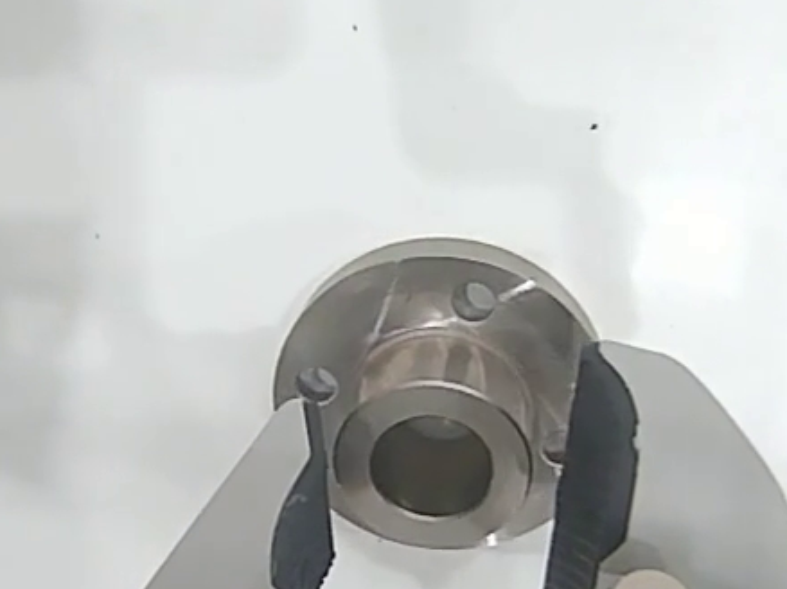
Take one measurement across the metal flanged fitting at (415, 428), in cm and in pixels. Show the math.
True span ≈ 5.0 cm
Edges: (389, 539), (461, 240)
Span in pixels = sqrt((461 - 389)^2 + (539 - 240)^2) = 308 px
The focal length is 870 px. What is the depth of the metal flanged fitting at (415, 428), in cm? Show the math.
Distance = focal length * true span / span in pixels = 870 * 5.0 / 308 = 14.1 cm
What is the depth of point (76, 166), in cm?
13.1
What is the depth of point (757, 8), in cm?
11.1
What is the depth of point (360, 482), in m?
0.140
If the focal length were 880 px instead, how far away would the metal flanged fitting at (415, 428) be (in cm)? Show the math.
Distance = focal length * true span / span in pixels = 880 * 5.0 / 308 = 14.3 cm
